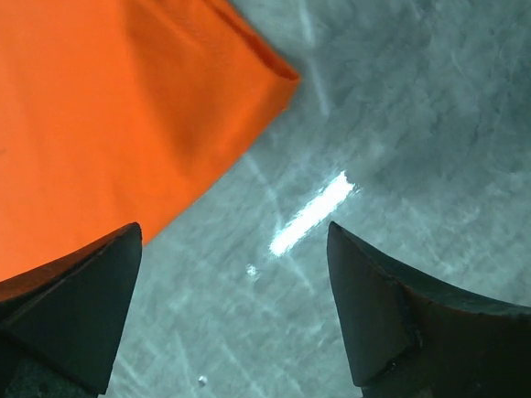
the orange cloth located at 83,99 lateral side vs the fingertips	Left
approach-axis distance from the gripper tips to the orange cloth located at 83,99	0.08 metres
